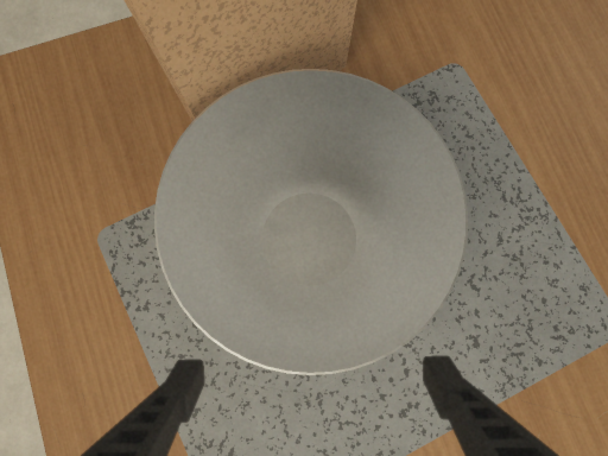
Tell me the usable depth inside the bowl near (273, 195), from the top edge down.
About 11.9 centimeters.
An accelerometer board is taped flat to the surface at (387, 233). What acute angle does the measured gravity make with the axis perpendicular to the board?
About 57 deg.
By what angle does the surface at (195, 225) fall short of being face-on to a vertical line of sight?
About 60 deg.
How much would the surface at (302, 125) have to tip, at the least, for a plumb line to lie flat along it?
About 30 deg.
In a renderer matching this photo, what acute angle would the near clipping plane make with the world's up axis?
About 79 deg.
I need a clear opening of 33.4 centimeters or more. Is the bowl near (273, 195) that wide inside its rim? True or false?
False.
